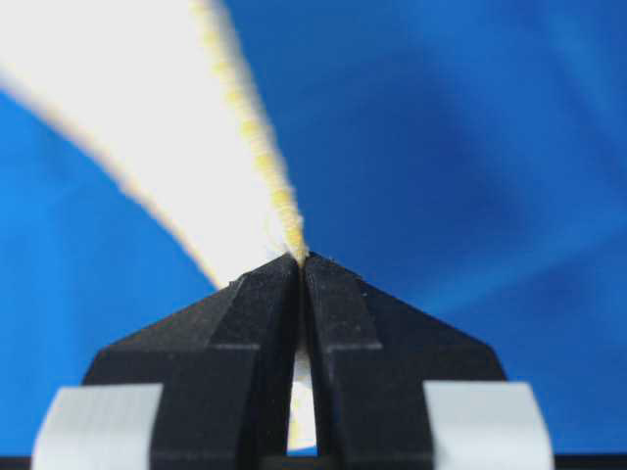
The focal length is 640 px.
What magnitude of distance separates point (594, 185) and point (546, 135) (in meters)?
0.034

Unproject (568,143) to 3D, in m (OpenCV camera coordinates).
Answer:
(0.127, -0.049, 0.313)

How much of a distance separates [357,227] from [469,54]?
0.112m

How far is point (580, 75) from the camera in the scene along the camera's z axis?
0.322 metres

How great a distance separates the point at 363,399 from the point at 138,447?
0.084 ft

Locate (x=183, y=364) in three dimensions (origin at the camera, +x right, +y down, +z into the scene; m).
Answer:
(-0.016, 0.015, 0.080)

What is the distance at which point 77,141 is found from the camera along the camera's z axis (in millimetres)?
358

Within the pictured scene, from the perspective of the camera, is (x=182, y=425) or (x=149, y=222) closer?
(x=182, y=425)

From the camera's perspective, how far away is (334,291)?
114 mm

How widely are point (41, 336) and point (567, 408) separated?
25.5 centimetres

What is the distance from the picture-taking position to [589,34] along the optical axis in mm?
327

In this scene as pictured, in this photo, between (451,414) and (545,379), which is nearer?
(451,414)

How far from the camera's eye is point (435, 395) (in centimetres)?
7.5

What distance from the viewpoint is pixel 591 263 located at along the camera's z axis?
29.4 centimetres

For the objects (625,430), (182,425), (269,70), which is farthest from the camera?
(269,70)

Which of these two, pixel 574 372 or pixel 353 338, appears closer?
pixel 353 338

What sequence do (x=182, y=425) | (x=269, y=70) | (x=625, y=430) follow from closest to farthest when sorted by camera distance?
(x=182, y=425), (x=625, y=430), (x=269, y=70)

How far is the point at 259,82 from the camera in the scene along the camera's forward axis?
354 millimetres

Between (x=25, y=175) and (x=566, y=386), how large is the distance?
300 millimetres

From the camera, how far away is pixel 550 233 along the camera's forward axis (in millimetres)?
301

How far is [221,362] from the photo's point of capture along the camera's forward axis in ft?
0.264

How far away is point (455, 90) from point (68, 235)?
0.219m

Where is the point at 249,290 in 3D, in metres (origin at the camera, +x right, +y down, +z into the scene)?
(-0.011, 0.009, 0.117)
